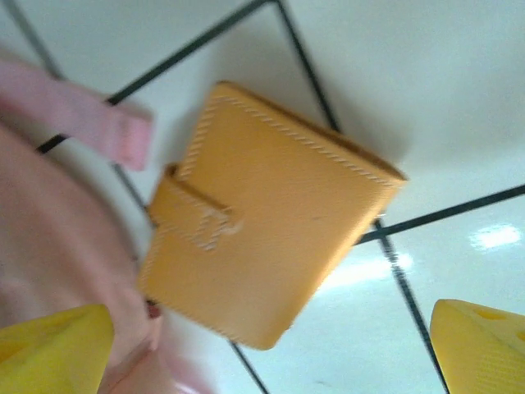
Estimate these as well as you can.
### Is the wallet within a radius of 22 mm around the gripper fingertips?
no

